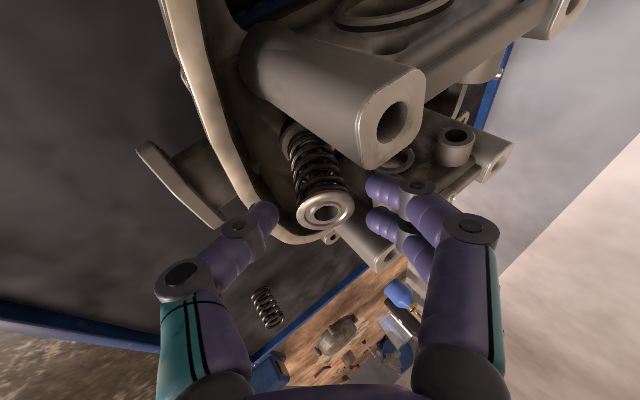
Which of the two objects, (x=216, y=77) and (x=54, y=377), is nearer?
(x=216, y=77)

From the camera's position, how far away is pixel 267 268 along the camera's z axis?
249 mm

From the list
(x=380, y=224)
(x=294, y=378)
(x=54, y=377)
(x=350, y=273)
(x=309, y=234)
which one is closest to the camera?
(x=380, y=224)

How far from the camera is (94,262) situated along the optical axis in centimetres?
14.3

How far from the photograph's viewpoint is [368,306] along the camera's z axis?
36.25 inches

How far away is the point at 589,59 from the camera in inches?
8.74

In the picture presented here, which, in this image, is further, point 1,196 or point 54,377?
point 54,377

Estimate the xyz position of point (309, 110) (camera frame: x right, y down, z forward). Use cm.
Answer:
(-0.3, -2.5, 6.7)

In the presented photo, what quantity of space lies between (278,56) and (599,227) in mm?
431

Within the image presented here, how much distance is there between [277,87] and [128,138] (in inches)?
3.55

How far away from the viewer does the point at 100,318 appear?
16.7 centimetres

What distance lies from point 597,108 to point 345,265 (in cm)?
32.6

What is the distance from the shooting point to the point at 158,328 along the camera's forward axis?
0.677 feet

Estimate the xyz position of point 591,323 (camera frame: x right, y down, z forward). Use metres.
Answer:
(0.442, 0.201, 0.392)

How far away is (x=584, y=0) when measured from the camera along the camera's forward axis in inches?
3.11

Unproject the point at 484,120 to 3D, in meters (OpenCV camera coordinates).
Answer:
(0.224, -0.108, 0.328)

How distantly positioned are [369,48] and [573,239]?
44.0 cm

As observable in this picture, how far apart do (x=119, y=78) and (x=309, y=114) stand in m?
0.095

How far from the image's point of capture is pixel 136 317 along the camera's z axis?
7.29 inches

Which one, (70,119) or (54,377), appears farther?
(54,377)

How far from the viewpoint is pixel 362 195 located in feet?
0.430

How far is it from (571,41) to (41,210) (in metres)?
0.412

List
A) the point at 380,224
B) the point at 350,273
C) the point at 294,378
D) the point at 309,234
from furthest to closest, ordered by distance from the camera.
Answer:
the point at 294,378, the point at 350,273, the point at 309,234, the point at 380,224
